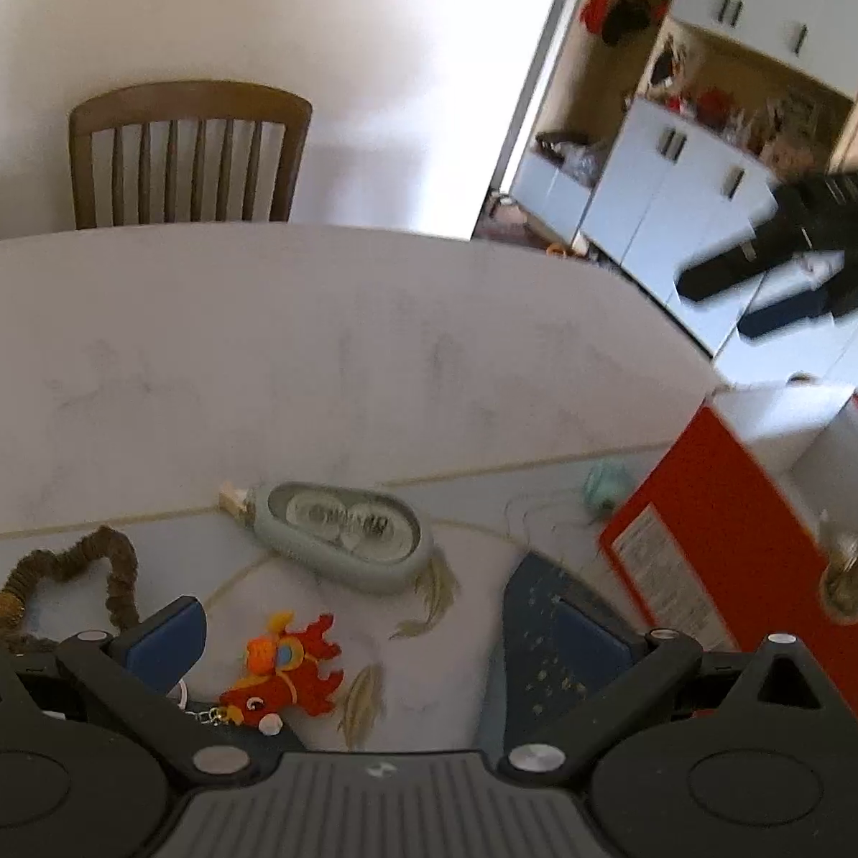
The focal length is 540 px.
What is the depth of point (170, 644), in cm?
10.9
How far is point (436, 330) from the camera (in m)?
0.389
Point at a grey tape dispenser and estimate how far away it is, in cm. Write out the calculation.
Location: (342, 533)
Edges: (249, 502), (429, 559)
Span in the image = sqrt((429 - 249)^2 + (559 - 502)^2) = 189 px
Actual span: about 8.4 cm
Distance from the camera = focal length * actual span / span in the image = 540 * 8.4 / 189 = 24.0 cm
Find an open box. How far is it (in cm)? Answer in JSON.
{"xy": [766, 562], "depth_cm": 18.9}
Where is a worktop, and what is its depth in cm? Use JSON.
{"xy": [241, 339], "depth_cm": 33.2}
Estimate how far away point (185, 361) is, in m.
0.308
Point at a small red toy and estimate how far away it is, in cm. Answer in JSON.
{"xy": [281, 677], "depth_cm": 19.0}
